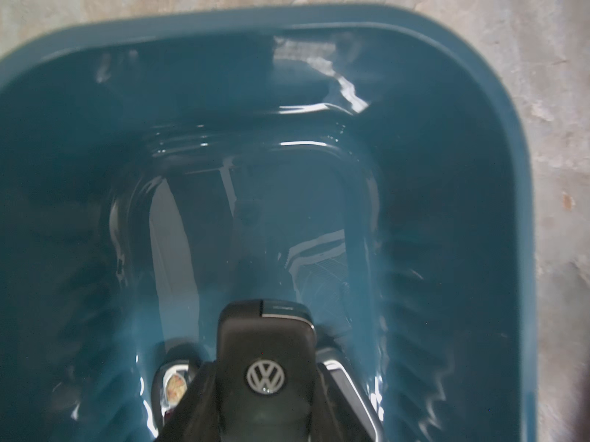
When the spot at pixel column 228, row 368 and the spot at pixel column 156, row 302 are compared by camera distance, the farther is the spot at pixel column 156, row 302.
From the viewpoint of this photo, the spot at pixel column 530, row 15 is 14.9 centimetres away.
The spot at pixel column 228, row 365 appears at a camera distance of 7.2 centimetres.
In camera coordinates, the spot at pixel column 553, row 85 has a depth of 15.2 centimetres.
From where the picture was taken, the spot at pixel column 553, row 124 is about 15.3 centimetres away.
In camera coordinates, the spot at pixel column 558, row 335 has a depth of 15.9 centimetres.
